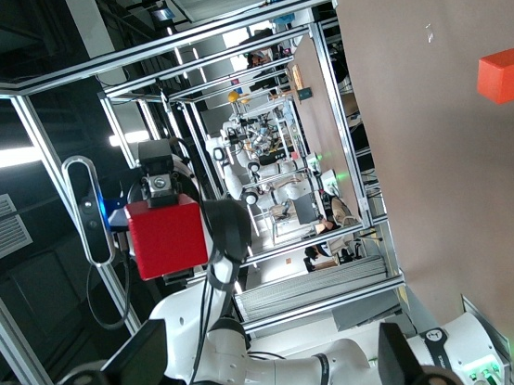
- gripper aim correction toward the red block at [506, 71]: right: 26.7 cm and up: 18.2 cm
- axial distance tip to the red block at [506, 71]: 29.2 cm
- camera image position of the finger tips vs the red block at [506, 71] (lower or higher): lower
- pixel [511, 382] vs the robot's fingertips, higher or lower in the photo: lower
